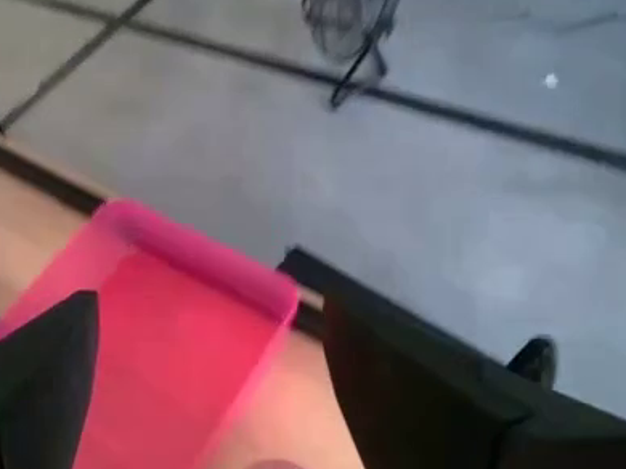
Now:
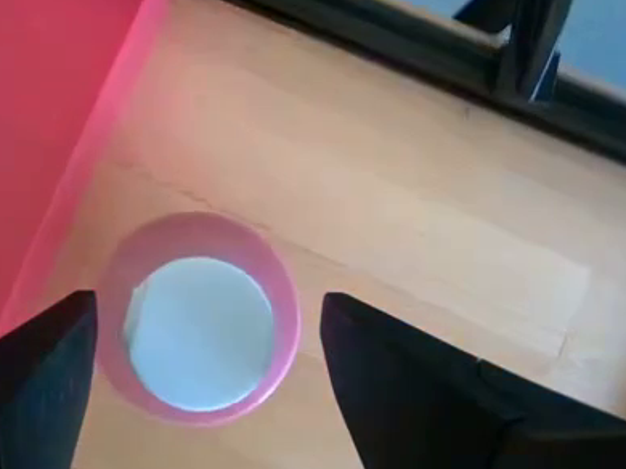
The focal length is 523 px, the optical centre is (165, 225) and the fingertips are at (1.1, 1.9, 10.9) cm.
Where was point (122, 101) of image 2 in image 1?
[250, 404]
